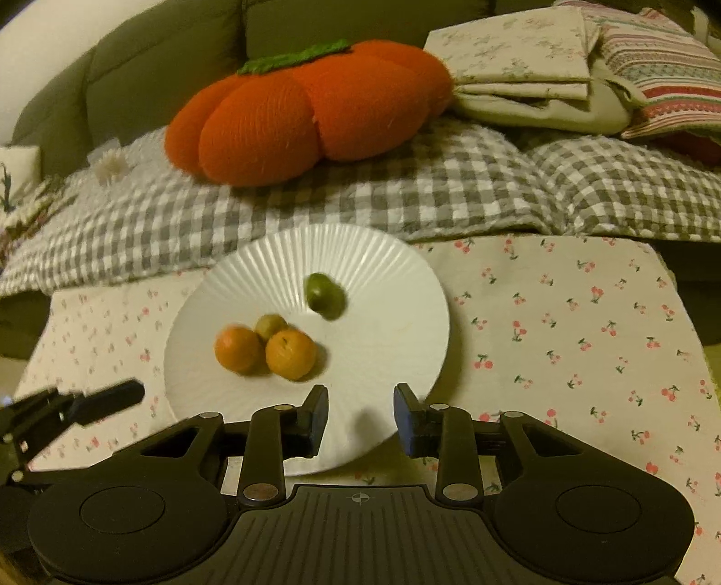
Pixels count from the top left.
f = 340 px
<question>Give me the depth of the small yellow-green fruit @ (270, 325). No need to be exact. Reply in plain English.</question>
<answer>The small yellow-green fruit @ (270, 325) has a depth from the camera of 25 cm.</answer>
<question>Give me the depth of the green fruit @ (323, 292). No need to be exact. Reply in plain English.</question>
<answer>The green fruit @ (323, 292) has a depth from the camera of 27 cm.</answer>
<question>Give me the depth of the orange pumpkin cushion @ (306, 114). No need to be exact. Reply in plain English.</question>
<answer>The orange pumpkin cushion @ (306, 114) has a depth from the camera of 28 cm.</answer>
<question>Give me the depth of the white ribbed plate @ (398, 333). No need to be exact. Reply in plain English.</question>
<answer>The white ribbed plate @ (398, 333) has a depth from the camera of 24 cm.</answer>
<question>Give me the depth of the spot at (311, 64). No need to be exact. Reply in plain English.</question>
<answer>The spot at (311, 64) has a depth from the camera of 31 cm.</answer>
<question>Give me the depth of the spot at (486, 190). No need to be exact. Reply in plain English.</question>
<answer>The spot at (486, 190) has a depth from the camera of 31 cm.</answer>
